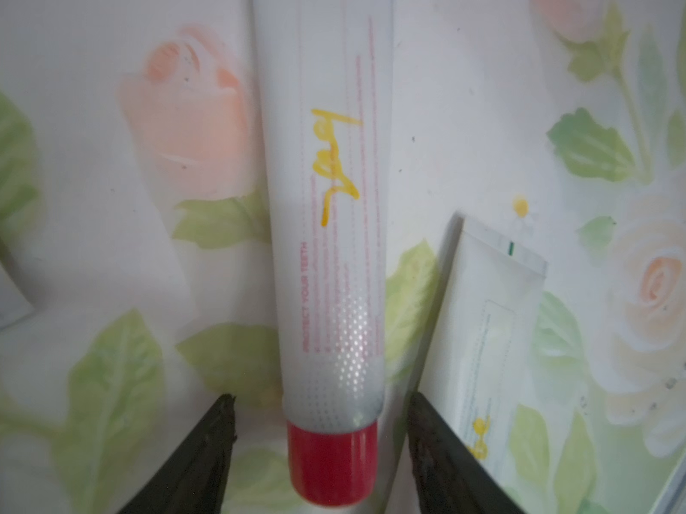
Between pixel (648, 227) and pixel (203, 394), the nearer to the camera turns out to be pixel (203, 394).
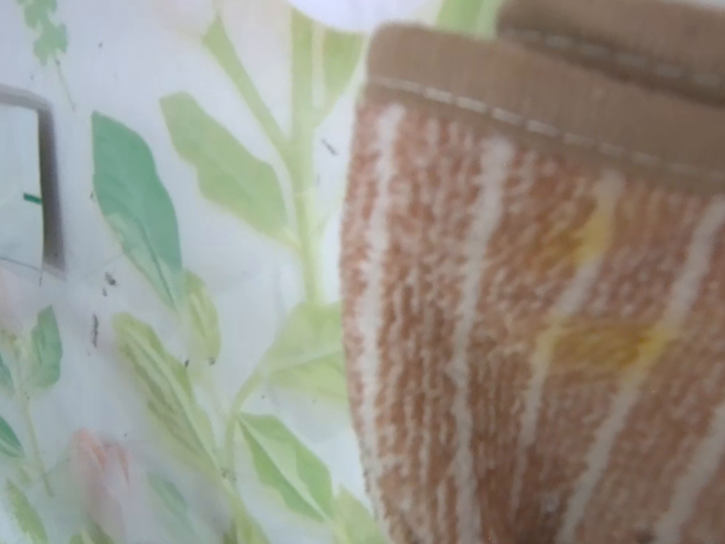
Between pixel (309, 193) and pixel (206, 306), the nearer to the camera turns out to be pixel (309, 193).
